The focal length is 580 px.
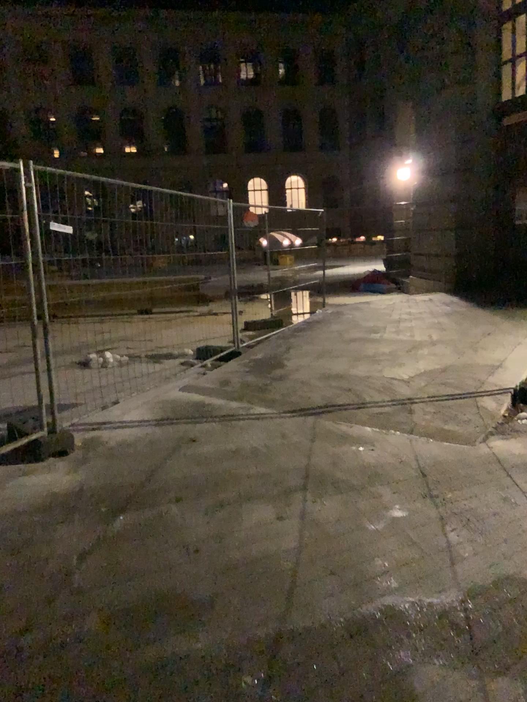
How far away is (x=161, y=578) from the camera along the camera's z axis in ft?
8.21

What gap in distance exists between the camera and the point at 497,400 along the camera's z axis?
4875mm

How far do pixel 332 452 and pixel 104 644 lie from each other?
7.13ft

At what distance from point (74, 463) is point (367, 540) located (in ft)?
6.72

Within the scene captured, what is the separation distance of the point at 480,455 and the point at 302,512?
1408 mm

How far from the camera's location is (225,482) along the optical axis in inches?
138

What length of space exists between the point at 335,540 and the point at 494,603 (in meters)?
0.75

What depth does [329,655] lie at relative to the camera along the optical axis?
6.59ft

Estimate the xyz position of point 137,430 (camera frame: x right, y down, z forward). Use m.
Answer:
(-0.96, 0.67, 4.48)

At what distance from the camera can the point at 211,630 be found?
2162 millimetres

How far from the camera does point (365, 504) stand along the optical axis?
10.3ft

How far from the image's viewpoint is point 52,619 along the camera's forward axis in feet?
7.36

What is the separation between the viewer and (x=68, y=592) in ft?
7.93

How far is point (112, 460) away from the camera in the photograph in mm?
3891

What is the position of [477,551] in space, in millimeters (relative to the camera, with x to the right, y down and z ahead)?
(980, 947, 2660)

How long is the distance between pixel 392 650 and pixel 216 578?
80cm

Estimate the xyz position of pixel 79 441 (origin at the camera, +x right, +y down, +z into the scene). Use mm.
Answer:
(-1329, 715, 4250)
